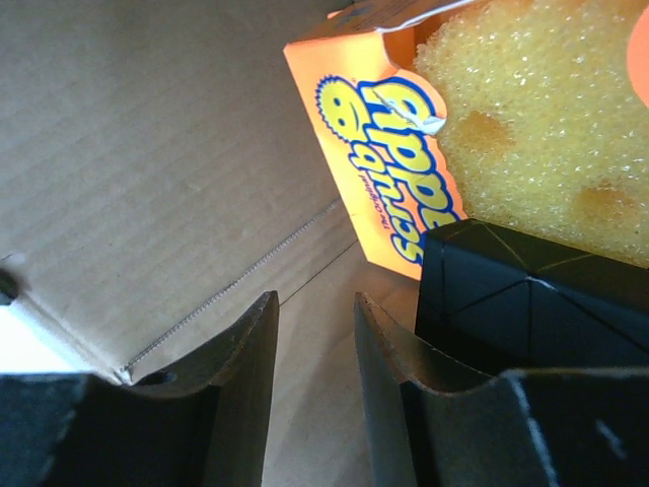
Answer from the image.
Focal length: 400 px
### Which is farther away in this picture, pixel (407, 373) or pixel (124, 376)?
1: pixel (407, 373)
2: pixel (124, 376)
2: pixel (124, 376)

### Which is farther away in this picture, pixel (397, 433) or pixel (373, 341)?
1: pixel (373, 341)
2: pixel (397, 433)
1: pixel (373, 341)

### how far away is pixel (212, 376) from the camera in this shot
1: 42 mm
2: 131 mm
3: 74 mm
3: 74 mm

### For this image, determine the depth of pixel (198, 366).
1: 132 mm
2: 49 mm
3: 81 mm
3: 81 mm

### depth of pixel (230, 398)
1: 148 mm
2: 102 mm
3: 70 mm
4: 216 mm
3: 70 mm

